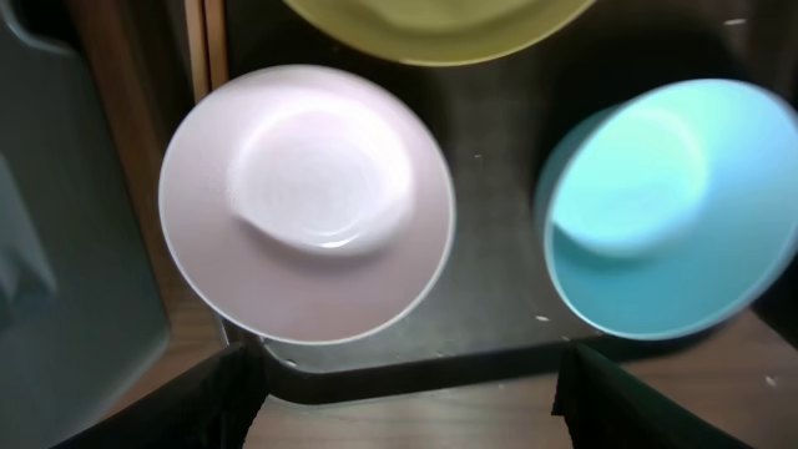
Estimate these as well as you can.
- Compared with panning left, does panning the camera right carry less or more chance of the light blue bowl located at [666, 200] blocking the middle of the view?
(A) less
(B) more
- (B) more
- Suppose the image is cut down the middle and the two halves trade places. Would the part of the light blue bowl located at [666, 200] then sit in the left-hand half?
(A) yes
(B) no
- (A) yes
